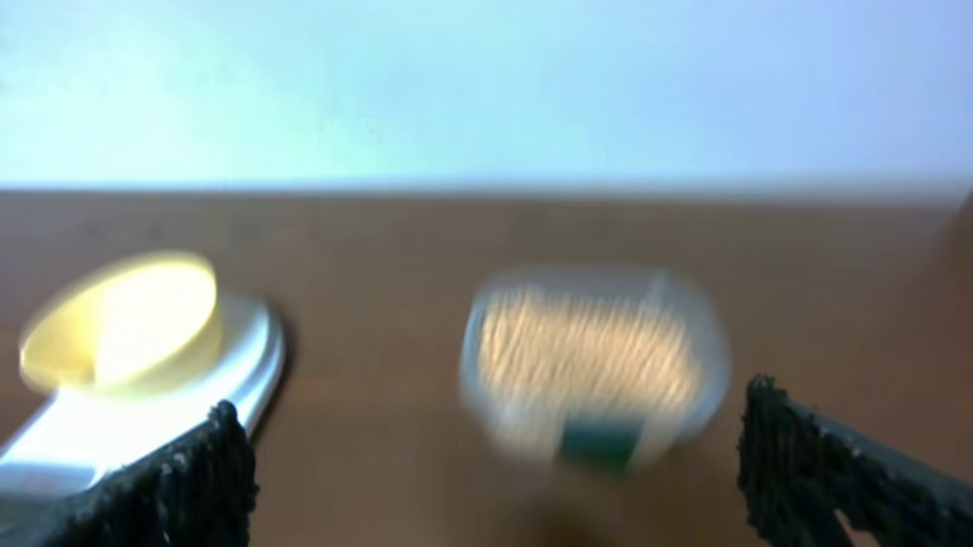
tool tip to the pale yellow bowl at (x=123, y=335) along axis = 24.4 centimetres
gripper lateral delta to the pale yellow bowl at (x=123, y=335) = left: 27.4 centimetres
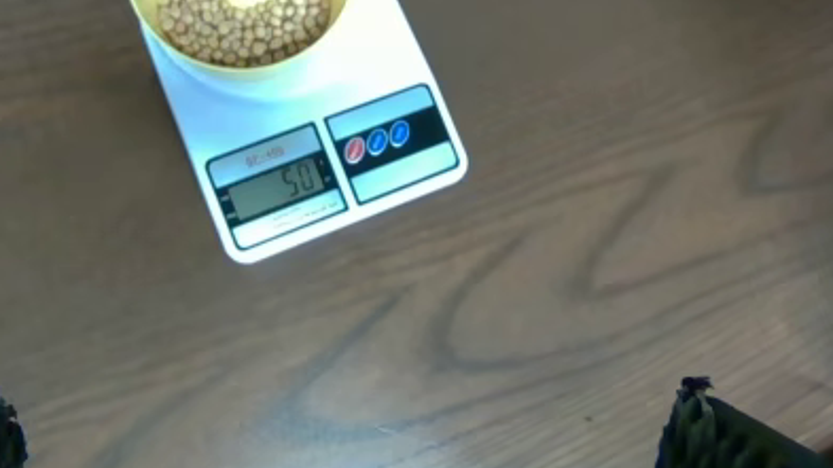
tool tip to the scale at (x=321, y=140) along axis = 30.1 centimetres
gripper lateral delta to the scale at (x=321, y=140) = left: 1.5 centimetres
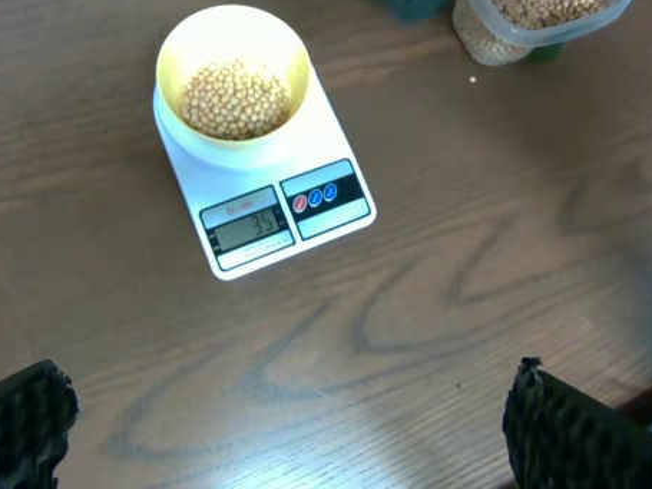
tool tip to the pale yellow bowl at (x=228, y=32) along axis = 34.2 centimetres
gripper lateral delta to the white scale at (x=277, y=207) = left: 1.5 centimetres
